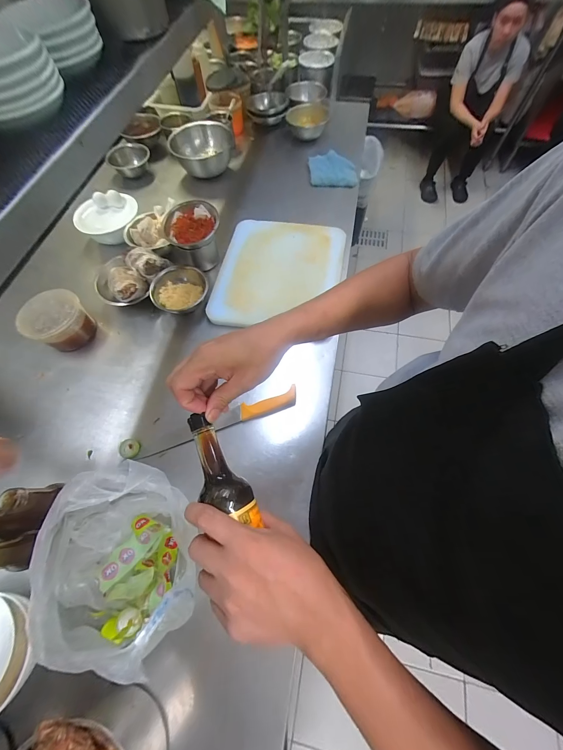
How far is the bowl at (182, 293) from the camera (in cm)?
76.8
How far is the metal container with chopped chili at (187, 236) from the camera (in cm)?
81.0
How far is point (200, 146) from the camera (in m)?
0.973
